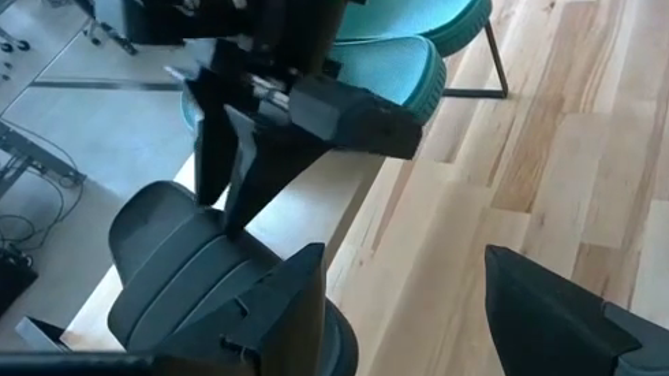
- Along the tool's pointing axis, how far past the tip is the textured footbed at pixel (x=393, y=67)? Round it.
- 21 centimeters
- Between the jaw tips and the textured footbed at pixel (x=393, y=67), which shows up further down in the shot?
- The jaw tips
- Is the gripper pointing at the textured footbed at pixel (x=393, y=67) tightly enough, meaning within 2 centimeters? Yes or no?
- No
